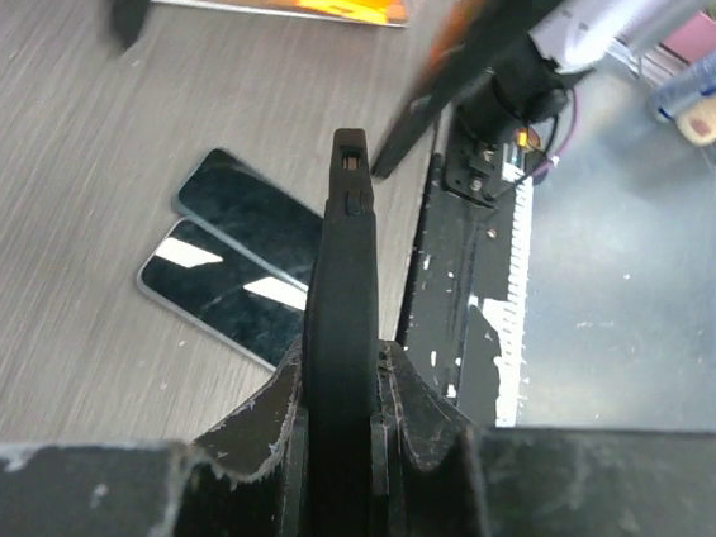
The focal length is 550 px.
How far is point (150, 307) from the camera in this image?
0.414 metres

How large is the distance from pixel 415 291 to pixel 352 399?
426 millimetres

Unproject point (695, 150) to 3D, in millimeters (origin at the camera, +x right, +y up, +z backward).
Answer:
(502, 176, -811)

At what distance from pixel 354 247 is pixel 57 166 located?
386 millimetres

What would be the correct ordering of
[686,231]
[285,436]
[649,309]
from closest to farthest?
[285,436]
[649,309]
[686,231]

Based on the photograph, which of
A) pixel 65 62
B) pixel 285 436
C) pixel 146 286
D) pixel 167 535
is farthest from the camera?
pixel 65 62

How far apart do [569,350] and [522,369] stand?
0.070 metres

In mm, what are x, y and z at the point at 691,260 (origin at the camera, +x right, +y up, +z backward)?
(440, 11, -716)

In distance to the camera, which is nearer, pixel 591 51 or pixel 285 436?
pixel 285 436

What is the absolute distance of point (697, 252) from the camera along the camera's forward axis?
727 millimetres

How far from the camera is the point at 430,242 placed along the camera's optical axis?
1.790 feet

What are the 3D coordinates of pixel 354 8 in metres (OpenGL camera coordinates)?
(-0.004, 0.278, -0.589)

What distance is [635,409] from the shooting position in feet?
1.917

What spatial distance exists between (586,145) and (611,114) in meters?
0.088

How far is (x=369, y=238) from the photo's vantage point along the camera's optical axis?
0.123m

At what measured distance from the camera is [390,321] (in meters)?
0.499

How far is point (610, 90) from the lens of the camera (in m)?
0.771

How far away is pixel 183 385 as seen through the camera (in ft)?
1.327

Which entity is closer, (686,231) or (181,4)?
(181,4)

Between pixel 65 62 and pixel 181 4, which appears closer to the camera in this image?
pixel 65 62

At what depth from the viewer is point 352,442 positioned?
95 millimetres

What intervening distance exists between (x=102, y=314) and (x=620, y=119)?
69.7 centimetres

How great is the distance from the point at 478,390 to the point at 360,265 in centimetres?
42.5
